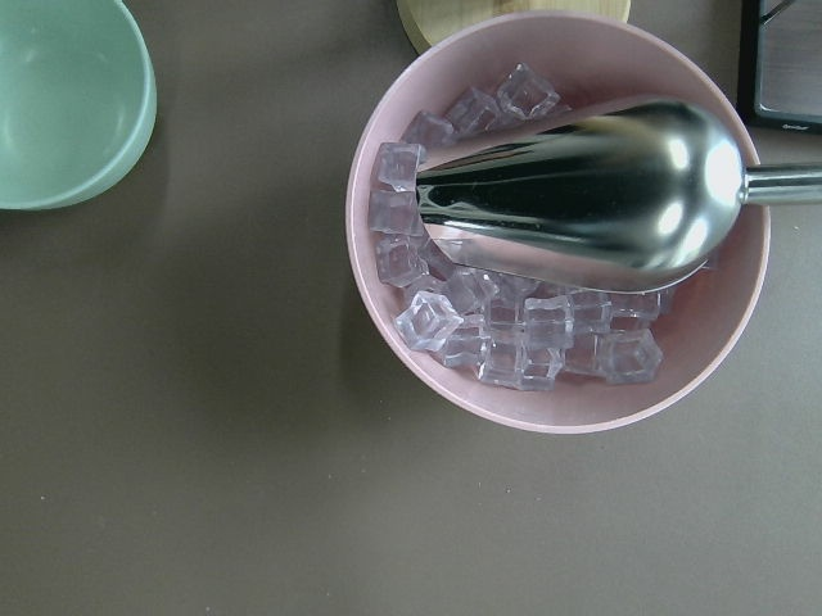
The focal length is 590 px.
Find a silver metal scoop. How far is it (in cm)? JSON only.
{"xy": [620, 199], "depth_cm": 25.9}
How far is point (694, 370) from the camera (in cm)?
27.5
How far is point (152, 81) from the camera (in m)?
0.314
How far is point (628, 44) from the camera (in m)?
0.285
